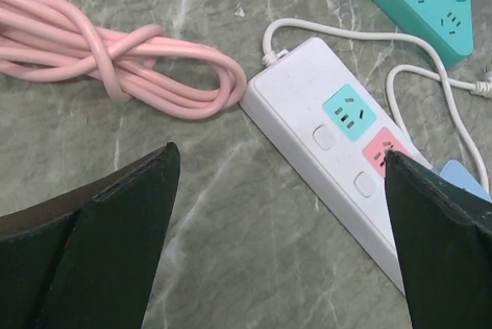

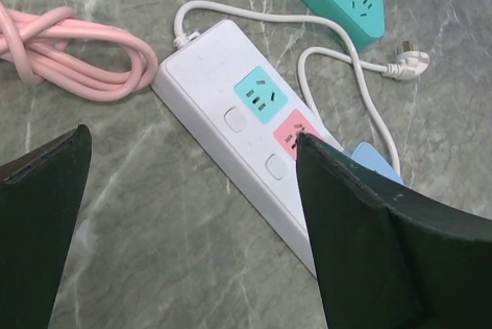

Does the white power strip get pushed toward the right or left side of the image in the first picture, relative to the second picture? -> right
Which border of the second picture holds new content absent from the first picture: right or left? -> right
